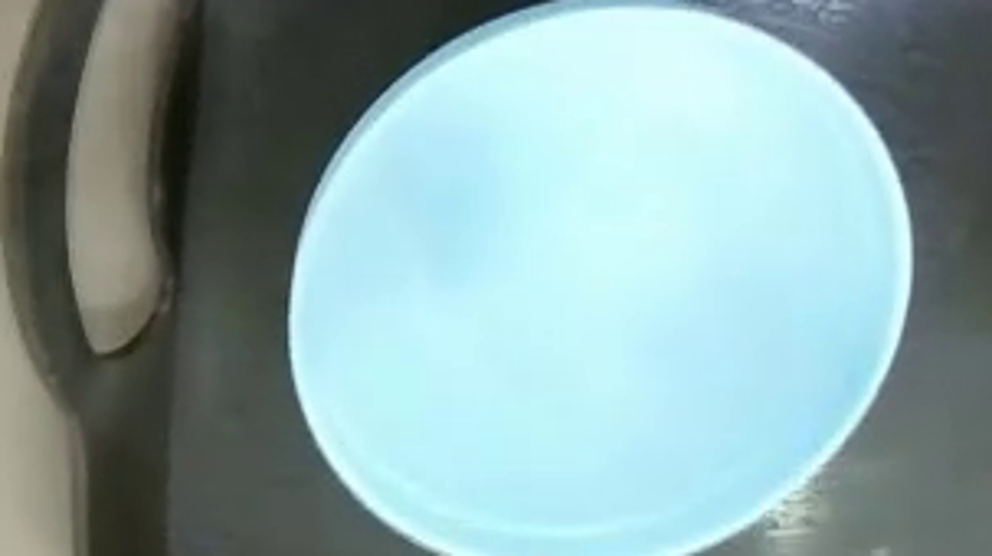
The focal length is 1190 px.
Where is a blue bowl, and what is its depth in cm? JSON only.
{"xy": [600, 282], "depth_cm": 25.3}
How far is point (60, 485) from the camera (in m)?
0.278
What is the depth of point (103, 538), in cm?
26.5
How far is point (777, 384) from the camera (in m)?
0.238
